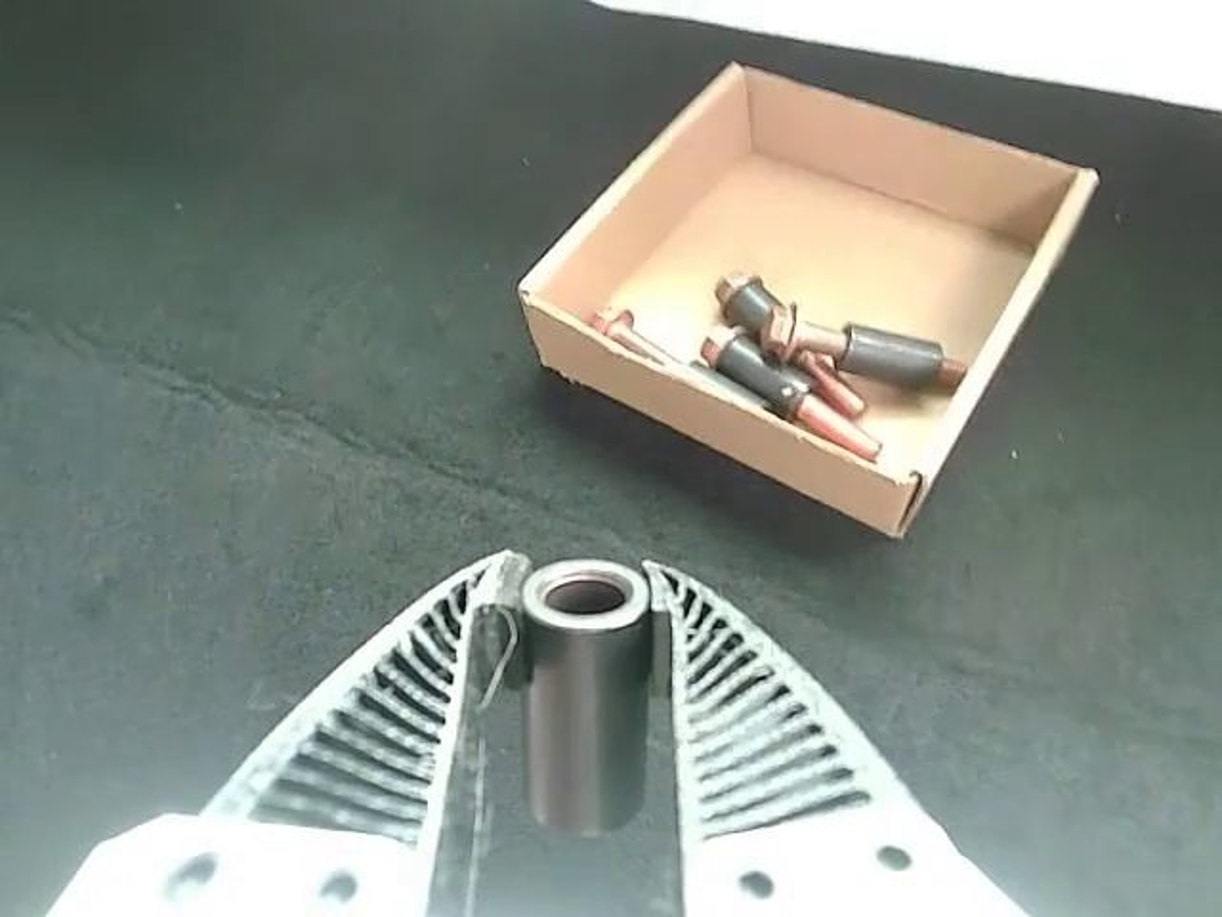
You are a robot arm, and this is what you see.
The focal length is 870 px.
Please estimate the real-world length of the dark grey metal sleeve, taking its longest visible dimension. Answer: Physically, the dark grey metal sleeve is about 4.1 cm in length.
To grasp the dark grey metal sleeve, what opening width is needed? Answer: The dark grey metal sleeve has a width of 1.8 cm.
